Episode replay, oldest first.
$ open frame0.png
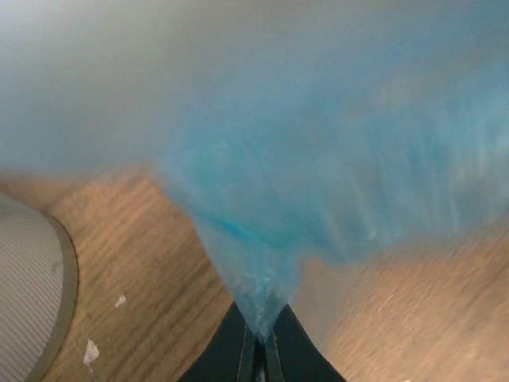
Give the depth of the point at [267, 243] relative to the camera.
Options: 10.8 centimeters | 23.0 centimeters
23.0 centimeters
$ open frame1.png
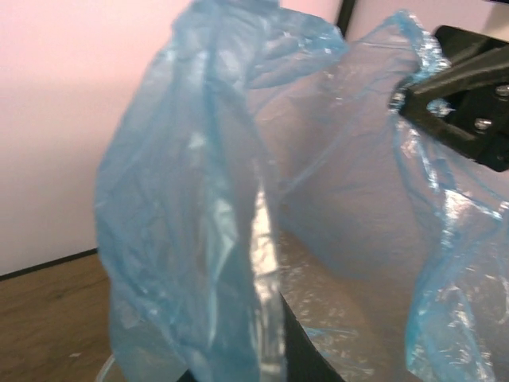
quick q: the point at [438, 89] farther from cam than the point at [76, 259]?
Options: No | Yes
No
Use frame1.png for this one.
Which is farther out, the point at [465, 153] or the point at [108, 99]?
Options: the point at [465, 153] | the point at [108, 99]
the point at [108, 99]
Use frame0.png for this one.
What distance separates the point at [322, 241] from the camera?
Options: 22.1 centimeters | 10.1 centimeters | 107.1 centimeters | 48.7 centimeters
22.1 centimeters
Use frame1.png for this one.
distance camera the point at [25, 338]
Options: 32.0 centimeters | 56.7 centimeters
56.7 centimeters
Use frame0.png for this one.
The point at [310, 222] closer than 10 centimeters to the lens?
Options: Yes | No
No
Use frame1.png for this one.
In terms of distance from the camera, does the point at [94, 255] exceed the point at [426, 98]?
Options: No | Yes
Yes
